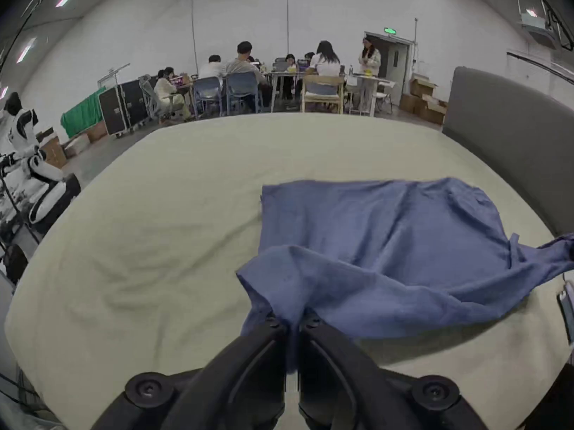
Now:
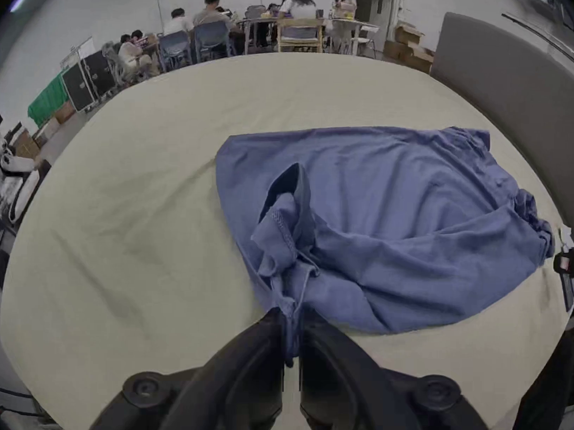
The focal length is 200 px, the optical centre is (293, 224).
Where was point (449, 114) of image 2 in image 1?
[456, 170]
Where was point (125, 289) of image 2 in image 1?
[167, 319]
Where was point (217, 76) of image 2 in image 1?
[248, 133]
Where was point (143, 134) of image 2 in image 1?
[182, 182]
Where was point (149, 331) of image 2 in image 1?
[188, 356]
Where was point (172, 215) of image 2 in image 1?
[214, 264]
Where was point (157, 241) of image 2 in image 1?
[200, 284]
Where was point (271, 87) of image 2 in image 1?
[297, 152]
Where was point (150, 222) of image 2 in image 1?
[193, 267]
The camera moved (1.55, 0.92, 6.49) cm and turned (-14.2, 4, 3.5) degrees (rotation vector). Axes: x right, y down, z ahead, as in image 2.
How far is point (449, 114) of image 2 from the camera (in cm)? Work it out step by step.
In image 1: (456, 170)
Lens distortion: too large to triangulate
Depth ≈ 47.3 cm
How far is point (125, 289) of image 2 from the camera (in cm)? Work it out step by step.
In image 1: (167, 319)
Lens distortion: too large to triangulate
Depth ≈ 18.1 cm
